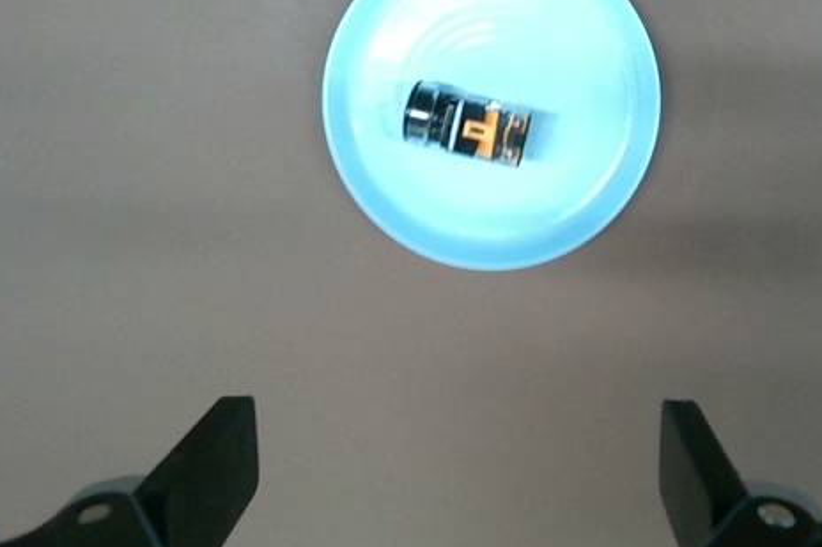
What offset, measured in the gripper's frame, separates the fingertips from the blue plate near (502,15)?
Answer: Right by 10 mm / up by 132 mm / forward by 225 mm.
